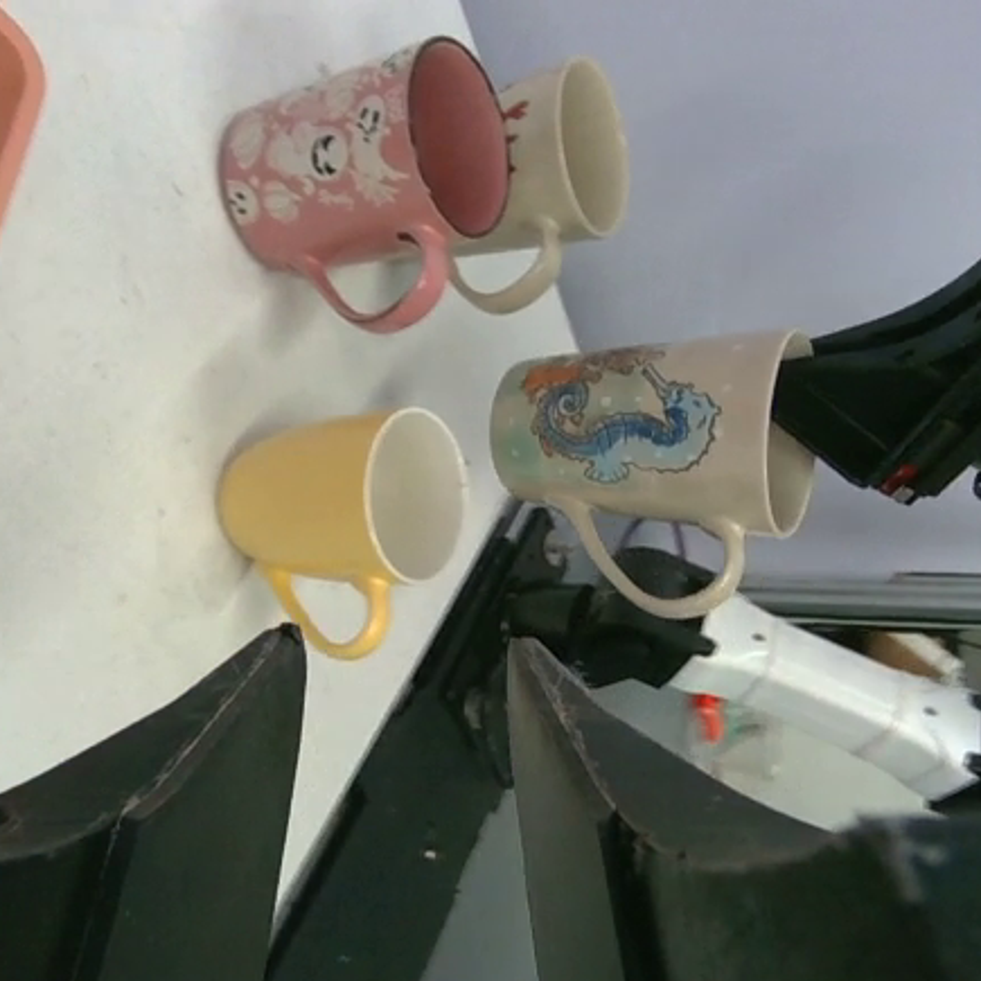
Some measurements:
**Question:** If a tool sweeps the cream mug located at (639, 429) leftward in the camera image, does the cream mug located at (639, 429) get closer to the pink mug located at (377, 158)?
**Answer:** yes

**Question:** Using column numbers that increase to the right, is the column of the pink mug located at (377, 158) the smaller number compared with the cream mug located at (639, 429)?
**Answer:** yes

